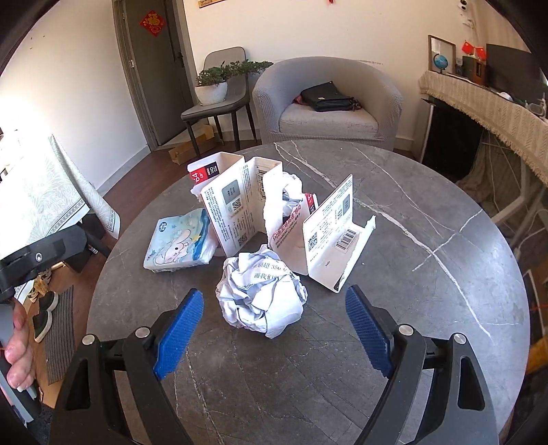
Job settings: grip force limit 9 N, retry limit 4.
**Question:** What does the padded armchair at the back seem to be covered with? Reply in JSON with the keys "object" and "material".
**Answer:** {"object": "armchair", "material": "fabric"}

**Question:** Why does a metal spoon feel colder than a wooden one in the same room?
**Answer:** Metal conducts heat away from your hand faster than wood does.

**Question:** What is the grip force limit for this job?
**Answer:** 9 N

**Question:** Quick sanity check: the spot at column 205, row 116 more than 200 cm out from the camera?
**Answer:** no

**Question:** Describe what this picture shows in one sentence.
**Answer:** A black two-fingered gripper reaches over a round grey table holding several small items, with an armchair and a potted plant in the background.

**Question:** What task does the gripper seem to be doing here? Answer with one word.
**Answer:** Grasping

